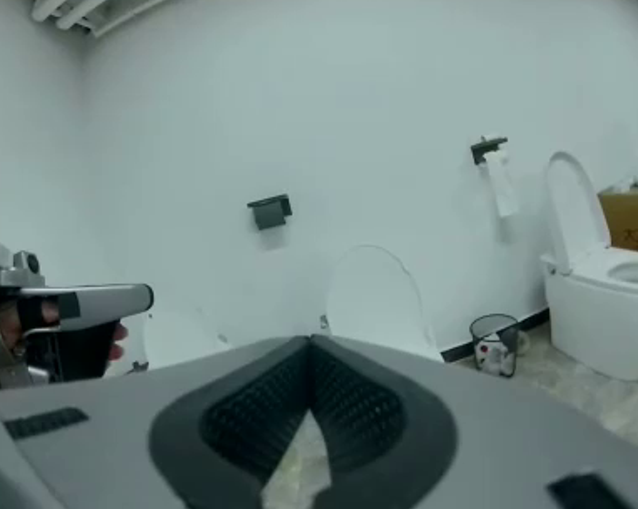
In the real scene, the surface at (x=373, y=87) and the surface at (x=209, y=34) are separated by 0.978 m, point to point.
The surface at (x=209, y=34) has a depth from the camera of 1.000 m.
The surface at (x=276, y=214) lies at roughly 1.077 m from the camera.
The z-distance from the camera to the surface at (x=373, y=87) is 1.040 m.
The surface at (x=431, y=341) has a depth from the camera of 0.900 m.
